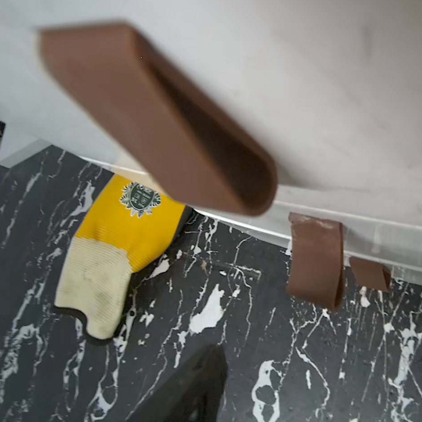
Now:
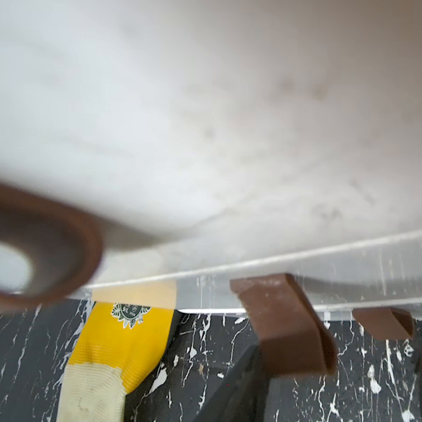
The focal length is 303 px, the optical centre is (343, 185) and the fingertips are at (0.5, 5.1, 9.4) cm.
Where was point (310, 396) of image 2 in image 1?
[305, 300]
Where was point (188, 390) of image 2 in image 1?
[189, 280]
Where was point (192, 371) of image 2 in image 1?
[194, 265]
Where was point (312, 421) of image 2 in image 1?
[304, 320]
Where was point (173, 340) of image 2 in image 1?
[178, 237]
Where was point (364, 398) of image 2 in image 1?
[353, 309]
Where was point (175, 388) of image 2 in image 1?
[177, 277]
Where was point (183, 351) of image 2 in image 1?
[187, 247]
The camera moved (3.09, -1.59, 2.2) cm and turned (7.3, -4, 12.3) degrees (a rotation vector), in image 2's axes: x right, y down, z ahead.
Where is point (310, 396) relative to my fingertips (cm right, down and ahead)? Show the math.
In image 1: (305, 300)
Lens distortion: small
Corrected for the turn = (305, 300) rotated by (-7.3, 4, -12.3) degrees = (356, 350)
Parallax in x = 356 - 310 = 46 px
Pixels from centre = 356 - 343 = 13 px
Depth = (focal length · move right - pixels from centre · move ahead) / parallax = (303 · 3.09 - 13 · 2.2) / 46 = (936.27 - 28.6) / 46 = 907.67 / 46 = 19.7 cm
Right of the camera ≈ -2.1 cm
Down from the camera ≈ 12.8 cm
From the fingertips = (right, down, depth) - fingertips = (-2.1, 12.8, 19.7) - (0.5, 5.1, 9.4) = (-2.6, 7.7, 10.3) cm
If I closed now, would that point be between the fingertips? no
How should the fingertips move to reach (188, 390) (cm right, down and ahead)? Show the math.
In image 1: (189, 280)
Lens distortion: small
Corrected for the turn = (189, 280) rotated by (-7.3, 4, -12.3) degrees = (235, 350)
Parallax in x = 235 - 188 = 47 px
Pixels from centre = 235 - 343 = -108 px
Depth = (focal length · move right - pixels from centre · move ahead) / parallax = (303 · 3.09 - (-108) · 2.2) / 47 = (936.27 - (-237.6)) / 47 = 1173.87 / 47 = 25.0 cm
Right of the camera ≈ -12.9 cm
Down from the camera ≈ 15.8 cm
From the fingertips = (right, down, depth) - fingertips = (-12.9, 15.8, 25.0) - (0.5, 5.1, 9.4) = (-13.4, 10.7, 15.6) cm
If I closed now, would that point be between the fingertips? no
